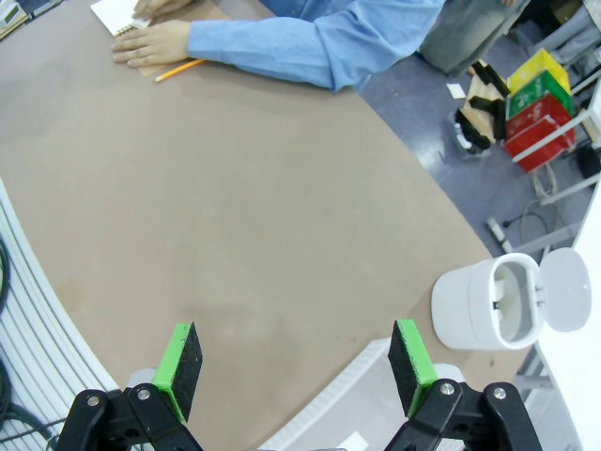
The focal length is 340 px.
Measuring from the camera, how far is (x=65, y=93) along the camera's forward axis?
455mm

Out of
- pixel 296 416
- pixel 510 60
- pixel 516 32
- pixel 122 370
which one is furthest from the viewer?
pixel 516 32

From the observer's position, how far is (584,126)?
5.520 feet

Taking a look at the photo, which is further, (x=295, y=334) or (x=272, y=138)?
(x=272, y=138)

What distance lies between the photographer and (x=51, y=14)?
1.591ft

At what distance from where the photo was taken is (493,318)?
0.379m

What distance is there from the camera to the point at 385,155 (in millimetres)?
563

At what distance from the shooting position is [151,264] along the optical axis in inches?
16.86

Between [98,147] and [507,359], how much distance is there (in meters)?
0.786

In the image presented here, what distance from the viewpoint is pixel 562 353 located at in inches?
22.48

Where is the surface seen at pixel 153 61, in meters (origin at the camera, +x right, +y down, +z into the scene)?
(-0.251, -0.291, 0.495)

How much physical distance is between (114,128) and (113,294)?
25.6cm

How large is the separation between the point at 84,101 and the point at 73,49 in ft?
0.483

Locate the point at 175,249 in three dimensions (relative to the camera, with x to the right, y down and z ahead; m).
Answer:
(-0.170, 0.023, 0.441)

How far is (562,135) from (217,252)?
2.088 meters

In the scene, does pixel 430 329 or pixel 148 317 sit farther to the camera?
pixel 430 329

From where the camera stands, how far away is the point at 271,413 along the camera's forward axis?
1.356ft

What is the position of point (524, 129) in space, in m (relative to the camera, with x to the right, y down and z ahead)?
(1.379, -0.636, 1.719)

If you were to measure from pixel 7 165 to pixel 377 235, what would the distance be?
61.7 cm

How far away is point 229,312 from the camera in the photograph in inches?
17.22

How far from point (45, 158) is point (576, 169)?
324.7 cm

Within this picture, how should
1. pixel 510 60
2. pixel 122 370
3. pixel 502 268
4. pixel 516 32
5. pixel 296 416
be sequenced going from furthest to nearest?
pixel 516 32 → pixel 510 60 → pixel 502 268 → pixel 296 416 → pixel 122 370

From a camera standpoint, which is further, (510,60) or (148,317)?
(510,60)
